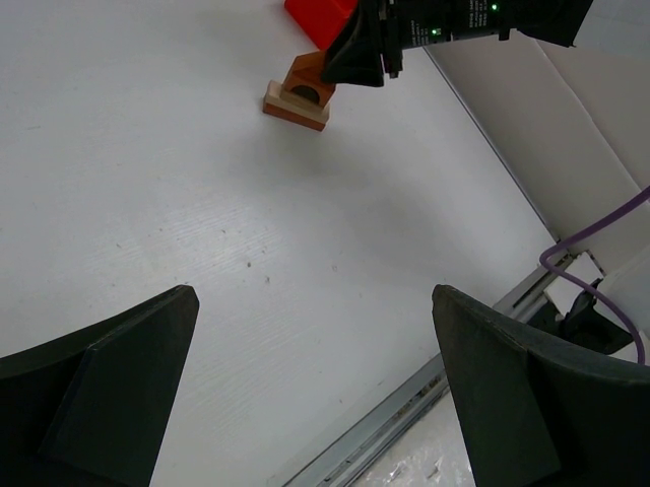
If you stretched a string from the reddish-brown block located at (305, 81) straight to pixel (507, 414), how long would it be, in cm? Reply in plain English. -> The reddish-brown block located at (305, 81) and pixel (507, 414) sit about 48.6 centimeters from each other.
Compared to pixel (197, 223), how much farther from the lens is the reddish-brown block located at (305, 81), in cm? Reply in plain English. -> The offset in depth of the reddish-brown block located at (305, 81) relative to pixel (197, 223) is 7.3 centimeters.
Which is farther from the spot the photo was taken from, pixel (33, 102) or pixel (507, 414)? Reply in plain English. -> Given pixel (33, 102) and pixel (507, 414), the farther one from the lens is pixel (33, 102).
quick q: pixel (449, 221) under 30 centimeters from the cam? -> No
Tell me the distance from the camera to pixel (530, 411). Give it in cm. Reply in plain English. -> Pixel (530, 411) appears at a camera distance of 7.9 centimeters.
